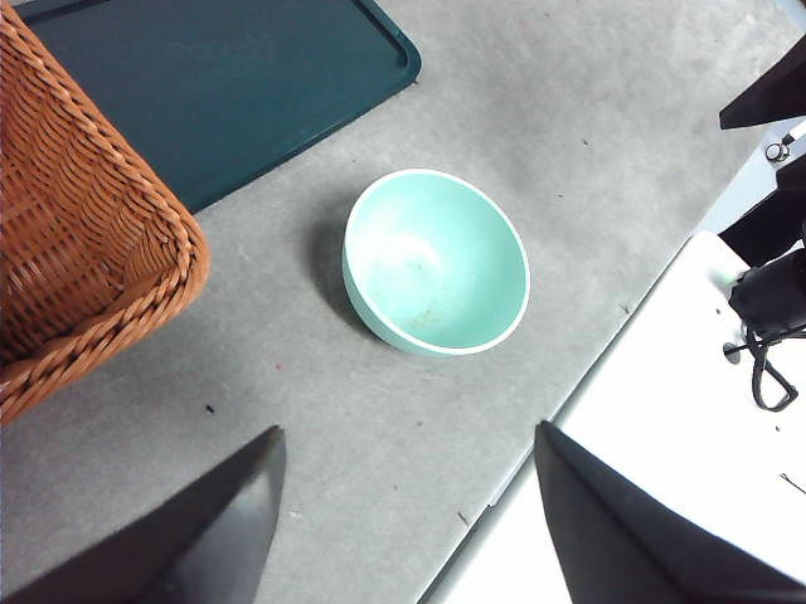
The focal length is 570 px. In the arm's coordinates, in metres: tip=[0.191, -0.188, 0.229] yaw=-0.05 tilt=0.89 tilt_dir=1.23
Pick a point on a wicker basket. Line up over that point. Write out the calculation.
Wicker basket: pixel (105, 257)
Going straight down, the gripper lands at: (281, 536)
Gap right in the image ≈ -0.109 m
Gap up in the image ≈ 0.132 m
Image right, in the arm's axes = (cos(yaw), sin(yaw)) = (cos(-0.05), sin(-0.05)) = (0.999, -0.050)
Image up, in the arm's axes = (-sin(yaw), cos(yaw)) = (0.050, 0.999)
Move = gap right × image right + gap up × image up = -0.109 × (0.999, -0.050) + 0.132 × (0.050, 0.999) = (-0.102, 0.137) m
New position = tip + move = (0.191, -0.188) + (-0.102, 0.137) = (0.089, -0.051) m
Length of the move = √((-0.102)² + 0.137²) = 0.171 m
Lined up before the move (within 0.02 m)? 0.171 ≥ 0.02, so no
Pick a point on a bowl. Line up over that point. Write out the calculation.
Bowl: pixel (435, 264)
Going straight down, the gripper lands at: (281, 536)
Gap right in the image ≈ 0.088 m
Gap up in the image ≈ 0.181 m
Image right, in the arm's axes = (cos(yaw), sin(yaw)) = (cos(-0.05), sin(-0.05)) = (0.999, -0.050)
Image up, in the arm's axes = (-sin(yaw), cos(yaw)) = (0.050, 0.999)
Move = gap right × image right + gap up × image up = 0.088 × (0.999, -0.050) + 0.181 × (0.050, 0.999) = (0.097, 0.176) m
New position = tip + move = (0.191, -0.188) + (0.097, 0.176) = (0.288, -0.012) m
Length of the move = √(0.097² + 0.176²) = 0.201 m
Lined up before the move (within 0.02 m)? 0.201 ≥ 0.02, so no
